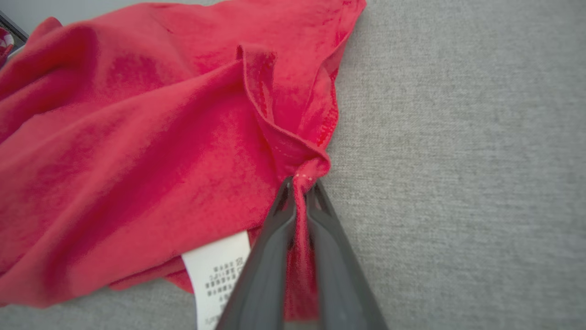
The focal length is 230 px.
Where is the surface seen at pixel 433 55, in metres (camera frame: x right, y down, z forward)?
(0.079, -0.061, 0.125)

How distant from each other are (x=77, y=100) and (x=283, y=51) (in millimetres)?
123

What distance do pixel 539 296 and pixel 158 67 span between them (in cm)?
18.5

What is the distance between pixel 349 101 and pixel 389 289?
0.088 meters

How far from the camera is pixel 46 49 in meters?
0.107

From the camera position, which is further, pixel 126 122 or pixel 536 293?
pixel 126 122

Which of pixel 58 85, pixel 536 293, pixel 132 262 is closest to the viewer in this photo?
pixel 536 293

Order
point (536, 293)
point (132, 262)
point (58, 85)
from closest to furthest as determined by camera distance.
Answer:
1. point (536, 293)
2. point (132, 262)
3. point (58, 85)

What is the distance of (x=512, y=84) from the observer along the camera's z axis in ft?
0.349

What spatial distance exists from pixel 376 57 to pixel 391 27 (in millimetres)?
31

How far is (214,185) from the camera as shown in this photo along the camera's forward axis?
10.3cm

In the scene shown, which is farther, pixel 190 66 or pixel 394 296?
pixel 190 66

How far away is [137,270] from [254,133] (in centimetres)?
7.9

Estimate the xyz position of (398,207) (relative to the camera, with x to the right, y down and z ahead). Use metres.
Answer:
(0.043, 0.018, 0.091)

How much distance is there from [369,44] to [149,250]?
162 millimetres

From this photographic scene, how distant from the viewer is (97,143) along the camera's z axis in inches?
3.92

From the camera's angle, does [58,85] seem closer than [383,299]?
No

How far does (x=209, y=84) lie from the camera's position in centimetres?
10.2

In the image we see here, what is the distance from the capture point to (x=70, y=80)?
4.80 inches

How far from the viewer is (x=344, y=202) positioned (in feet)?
0.317

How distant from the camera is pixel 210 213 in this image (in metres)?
0.097

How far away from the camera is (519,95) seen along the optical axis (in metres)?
0.103

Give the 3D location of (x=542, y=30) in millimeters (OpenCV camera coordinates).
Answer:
(142, -76, 120)
